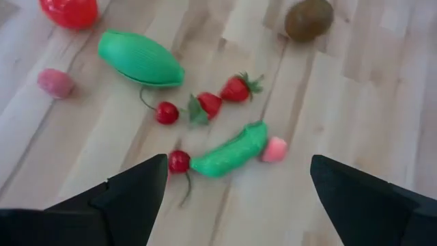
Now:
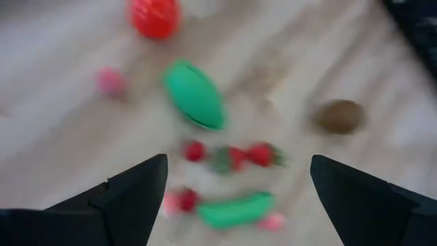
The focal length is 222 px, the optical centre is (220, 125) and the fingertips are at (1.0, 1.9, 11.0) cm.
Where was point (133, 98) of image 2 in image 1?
[86, 91]
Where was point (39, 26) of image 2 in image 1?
out of view
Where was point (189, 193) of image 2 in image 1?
[178, 155]
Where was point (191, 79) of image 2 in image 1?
[124, 43]
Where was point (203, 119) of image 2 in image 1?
[159, 78]
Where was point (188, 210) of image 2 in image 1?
[184, 171]
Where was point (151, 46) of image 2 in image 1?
[85, 37]
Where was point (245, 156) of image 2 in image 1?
[220, 97]
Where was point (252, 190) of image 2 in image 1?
[242, 127]
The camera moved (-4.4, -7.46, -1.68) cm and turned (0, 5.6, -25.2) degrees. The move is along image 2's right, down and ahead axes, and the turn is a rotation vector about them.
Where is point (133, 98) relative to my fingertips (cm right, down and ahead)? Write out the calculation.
Same point in image 1: (86, 91)
Lens distortion: small
With the camera's turn undone = (86, 91) rotated by (0, -5.6, 25.2) degrees = (85, 27)
Disparity in y = 27 - 98 = -71 px
Pixels from centre = 27 - 125 = -98 px
Depth = (focal length × move down - pixels from centre × move ahead) / disparity = (222 × (-7.46) - (-98) × (-1.68)) / (-71) = (-1656.12 - 164.64) / (-71) = -1820.76 / (-71) = 25.6 cm
Right of the camera = (x - centre x) × depth / focal length = (133 - 220) × 25.6 / 222 = -10.0 cm
Down from the camera = (y - centre y) × depth / focal length = (98 - 125) × 25.6 / 222 = -3.1 cm
Offset = (right, down, depth) - fingertips = (-10.0, -3.1, 25.6) - (1.0, 1.9, 11.0) = (-11.0, -5.0, 14.6) cm
Between the fingers? no
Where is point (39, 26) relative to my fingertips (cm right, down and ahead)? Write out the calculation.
Same point in image 1: out of view, so can't triangulate
Depth by eye ≈ 22.7 cm
Right of the camera ≈ -18.7 cm
Down from the camera ≈ -10.3 cm
Offset = (right, down, depth) - fingertips = (-18.7, -10.3, 22.7) - (1.0, 1.9, 11.0) = (-19.7, -12.2, 11.7) cm
Between the fingers? no
